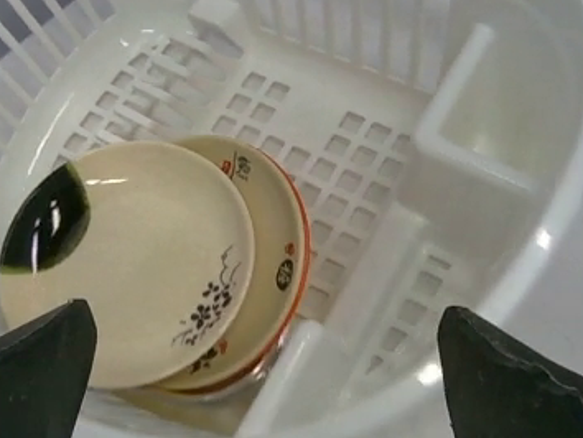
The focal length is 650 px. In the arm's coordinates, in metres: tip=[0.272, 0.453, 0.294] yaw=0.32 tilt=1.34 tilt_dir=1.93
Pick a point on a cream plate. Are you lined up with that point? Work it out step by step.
Cream plate: pixel (135, 265)
Where the gripper would land if lowered vertically: (317, 420)
Offset right in the picture ≈ -0.115 m
Offset up in the picture ≈ 0.108 m
Picture right, in the arm's axes = (cos(yaw), sin(yaw)) = (cos(0.32), sin(0.32)) = (0.949, 0.315)
Picture up, in the arm's axes = (-sin(yaw), cos(yaw)) = (-0.315, 0.949)
Move = offset right × picture right + offset up × picture up = -0.115 × (0.949, 0.315) + 0.108 × (-0.315, 0.949) = (-0.143, 0.066) m
Target = tip + move = (0.272, 0.453) + (-0.143, 0.066) = (0.129, 0.519) m
Distance to move = √((-0.143)² + 0.066²) = 0.157 m
Lined up (within 0.02 m)? 0.157 ≥ 0.02, so no
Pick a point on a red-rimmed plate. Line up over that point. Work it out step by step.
Red-rimmed plate: pixel (289, 228)
Where the gripper would land if lowered vertically: (317, 420)
Offset right in the picture ≈ -0.021 m
Offset up in the picture ≈ 0.118 m
Picture right, in the arm's axes = (cos(yaw), sin(yaw)) = (cos(0.32), sin(0.32)) = (0.949, 0.315)
Picture up, in the arm's axes = (-sin(yaw), cos(yaw)) = (-0.315, 0.949)
Move = offset right × picture right + offset up × picture up = -0.021 × (0.949, 0.315) + 0.118 × (-0.315, 0.949) = (-0.057, 0.105) m
Target = tip + move = (0.272, 0.453) + (-0.057, 0.105) = (0.215, 0.558) m
Distance to move = √((-0.057)² + 0.105²) = 0.119 m
Already lined up (within 0.02 m)? 0.119 ≥ 0.02, so no
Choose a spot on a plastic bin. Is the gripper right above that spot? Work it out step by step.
Plastic bin: pixel (555, 10)
Where the gripper would land if lowered vertically: (317, 420)
Offset right in the picture ≈ 0.124 m
Offset up in the picture ≈ 0.205 m
Picture right, in the arm's axes = (cos(yaw), sin(yaw)) = (cos(0.32), sin(0.32)) = (0.949, 0.315)
Picture up, in the arm's axes = (-sin(yaw), cos(yaw)) = (-0.315, 0.949)
Move = offset right × picture right + offset up × picture up = 0.124 × (0.949, 0.315) + 0.205 × (-0.315, 0.949) = (0.053, 0.234) m
Target = tip + move = (0.272, 0.453) + (0.053, 0.234) = (0.325, 0.687) m
Distance to move = √(0.053² + 0.234²) = 0.240 m
Lined up (within 0.02 m)? 0.240 ≥ 0.02, so no
